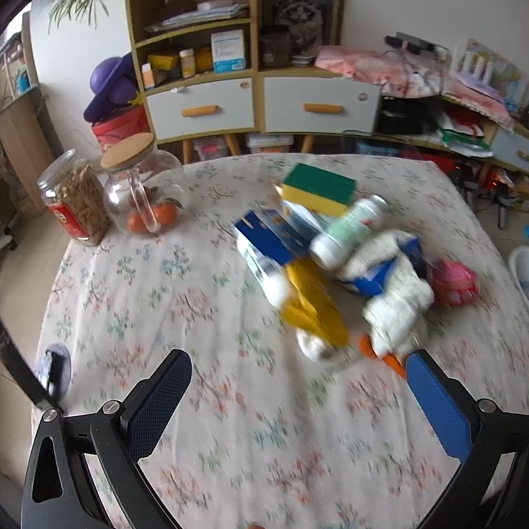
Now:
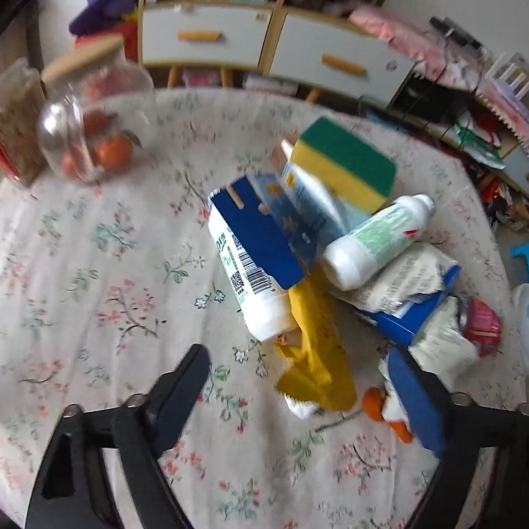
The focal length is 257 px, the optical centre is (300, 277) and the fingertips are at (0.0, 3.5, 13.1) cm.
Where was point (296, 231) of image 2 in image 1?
[290, 238]
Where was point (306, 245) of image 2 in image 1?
[301, 247]
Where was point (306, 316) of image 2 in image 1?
[299, 281]
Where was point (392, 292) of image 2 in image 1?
[361, 262]
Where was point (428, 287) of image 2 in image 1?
[387, 254]
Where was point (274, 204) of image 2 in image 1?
[274, 226]
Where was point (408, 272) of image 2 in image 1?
[371, 248]
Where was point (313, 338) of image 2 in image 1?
[303, 291]
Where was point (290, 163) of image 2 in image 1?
[283, 200]
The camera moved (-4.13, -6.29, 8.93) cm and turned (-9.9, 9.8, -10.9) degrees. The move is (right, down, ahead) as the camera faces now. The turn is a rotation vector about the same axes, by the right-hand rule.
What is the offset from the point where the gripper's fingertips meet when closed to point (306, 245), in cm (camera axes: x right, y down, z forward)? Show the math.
In image 1: (301, 247)
Lens distortion: small
With the camera's turn undone = (301, 247) rotated by (9.9, -9.8, 10.9) degrees = (266, 197)
Parallax in y = 197 - 245 = -48 px
Pixels from centre = 197 - 277 = -80 px
Depth = (focal length * move down - pixels from centre * move ahead) / parallax = (257 * (-6.29) - (-80) * 8.93) / (-48) = (-1616.53 - (-714.4)) / (-48) = -902.13 / (-48) = 18.8 cm
Right of the camera = (x - centre x) * depth / focal length = (306 - 300) * 18.8 / 257 = 0.4 cm
Down from the camera = (y - centre y) * depth / focal length = (245 - 277) * 18.8 / 257 = -2.3 cm
Offset = (right, down, depth) - fingertips = (0.4, -2.3, 18.8) - (0.0, 3.5, 13.1) = (0.4, -5.8, 5.7) cm
Between the fingers? no
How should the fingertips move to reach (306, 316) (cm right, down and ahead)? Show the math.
In image 1: (299, 281)
Lens distortion: small
With the camera's turn undone = (299, 281) rotated by (9.9, -9.8, 10.9) degrees = (258, 232)
Parallax in y = 232 - 316 = -84 px
Pixels from centre = 232 - 277 = -45 px
Depth = (focal length * move down - pixels from centre * move ahead) / parallax = (257 * (-6.29) - (-45) * 8.93) / (-84) = (-1616.53 - (-401.85)) / (-84) = -1214.68 / (-84) = 14.5 cm
Right of the camera = (x - centre x) * depth / focal length = (306 - 300) * 14.5 / 257 = 0.3 cm
Down from the camera = (y - centre y) * depth / focal length = (316 - 277) * 14.5 / 257 = 2.2 cm
Offset = (right, down, depth) - fingertips = (0.3, 2.2, 14.5) - (0.0, 3.5, 13.1) = (0.3, -1.3, 1.4) cm
Between the fingers? no
